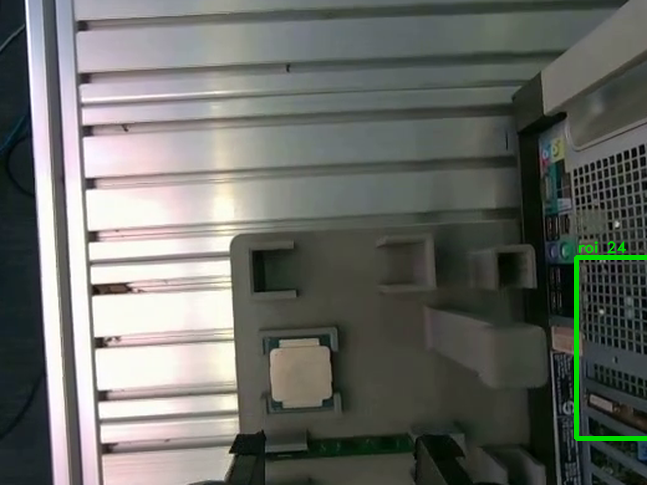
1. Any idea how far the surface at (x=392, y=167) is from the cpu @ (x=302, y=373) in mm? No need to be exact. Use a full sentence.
The actual distance between the surface at (x=392, y=167) and the cpu @ (x=302, y=373) is close to 168 millimetres.
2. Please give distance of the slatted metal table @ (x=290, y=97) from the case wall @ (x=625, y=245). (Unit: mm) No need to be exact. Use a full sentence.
As the crow flies, the slatted metal table @ (x=290, y=97) to the case wall @ (x=625, y=245) is 245 millimetres.
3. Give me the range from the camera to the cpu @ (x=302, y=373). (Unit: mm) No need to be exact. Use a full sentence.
By my estimate, the cpu @ (x=302, y=373) is 344 millimetres from the camera.
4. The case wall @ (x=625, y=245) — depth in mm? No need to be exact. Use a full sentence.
Relative to the camera, the case wall @ (x=625, y=245) sits at a depth of 277 millimetres.
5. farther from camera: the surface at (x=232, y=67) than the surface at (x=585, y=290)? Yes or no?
Yes.
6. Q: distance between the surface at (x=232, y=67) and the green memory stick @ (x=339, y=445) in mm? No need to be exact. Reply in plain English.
Straight-line distance, the surface at (x=232, y=67) to the green memory stick @ (x=339, y=445): 290 millimetres.
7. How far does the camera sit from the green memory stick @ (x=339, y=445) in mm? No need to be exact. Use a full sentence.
The estimated depth of the green memory stick @ (x=339, y=445) from the camera is 345 millimetres.
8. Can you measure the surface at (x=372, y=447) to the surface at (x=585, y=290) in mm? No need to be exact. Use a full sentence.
Going straight from the surface at (x=372, y=447) to the surface at (x=585, y=290) covers 179 millimetres.
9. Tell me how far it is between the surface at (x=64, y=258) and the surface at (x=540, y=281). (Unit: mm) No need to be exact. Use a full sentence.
A straight line from the surface at (x=64, y=258) to the surface at (x=540, y=281) would be 354 millimetres long.
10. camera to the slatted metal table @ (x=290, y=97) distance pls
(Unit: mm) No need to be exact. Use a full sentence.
From the viewpoint of this photo, the slatted metal table @ (x=290, y=97) is 376 millimetres away.
